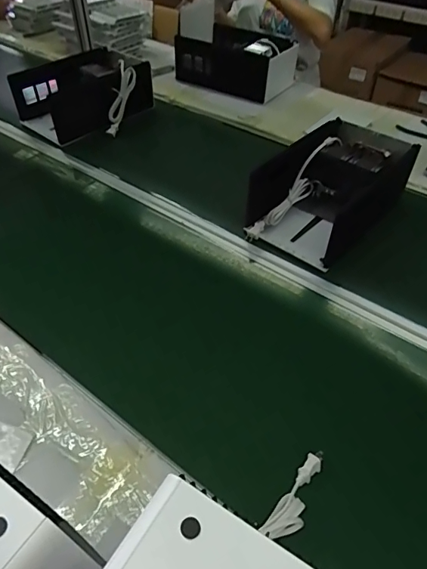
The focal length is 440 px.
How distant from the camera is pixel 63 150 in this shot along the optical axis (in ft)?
3.953

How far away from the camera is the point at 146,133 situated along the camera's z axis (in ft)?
4.320

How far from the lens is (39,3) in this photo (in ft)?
5.698

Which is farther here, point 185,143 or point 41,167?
point 185,143

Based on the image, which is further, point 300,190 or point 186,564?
point 300,190

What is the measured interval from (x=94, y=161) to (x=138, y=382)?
27.37 inches

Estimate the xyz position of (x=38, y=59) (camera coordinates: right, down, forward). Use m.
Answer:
(-0.670, -0.858, 1.683)

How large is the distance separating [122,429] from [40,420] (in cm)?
12.1

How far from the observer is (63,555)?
0.734 ft

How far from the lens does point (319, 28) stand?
1485 mm

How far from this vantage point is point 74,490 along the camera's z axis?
1.839 feet

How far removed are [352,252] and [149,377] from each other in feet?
2.460

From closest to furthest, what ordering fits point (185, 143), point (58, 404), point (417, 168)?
point (58, 404) → point (417, 168) → point (185, 143)

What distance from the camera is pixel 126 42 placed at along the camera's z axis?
4.992 feet

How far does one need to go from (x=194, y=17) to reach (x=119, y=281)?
0.860 metres

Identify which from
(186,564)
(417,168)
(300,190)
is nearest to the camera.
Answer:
(186,564)

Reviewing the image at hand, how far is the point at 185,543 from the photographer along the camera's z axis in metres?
0.212

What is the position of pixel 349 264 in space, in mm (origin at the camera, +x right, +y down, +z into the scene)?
(339, -50, 1090)

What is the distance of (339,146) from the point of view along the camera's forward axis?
0.960 meters

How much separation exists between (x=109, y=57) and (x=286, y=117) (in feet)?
1.778

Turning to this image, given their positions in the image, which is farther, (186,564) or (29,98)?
(29,98)

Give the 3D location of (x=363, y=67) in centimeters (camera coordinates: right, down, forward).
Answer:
(87.0, -126.0, 257.6)

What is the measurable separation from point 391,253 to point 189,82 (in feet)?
2.954
